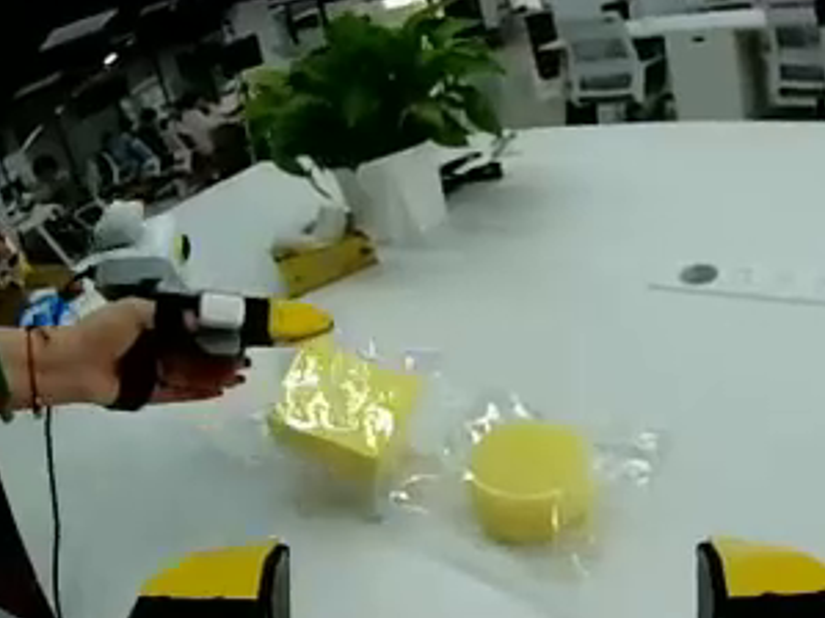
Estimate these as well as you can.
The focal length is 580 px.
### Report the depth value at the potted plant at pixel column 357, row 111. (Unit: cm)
64.4 centimetres

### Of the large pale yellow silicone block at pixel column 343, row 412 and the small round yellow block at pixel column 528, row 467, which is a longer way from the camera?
The large pale yellow silicone block

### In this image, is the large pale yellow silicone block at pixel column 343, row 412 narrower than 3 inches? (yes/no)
No

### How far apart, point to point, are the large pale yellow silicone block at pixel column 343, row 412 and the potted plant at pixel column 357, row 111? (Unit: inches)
15.3 inches

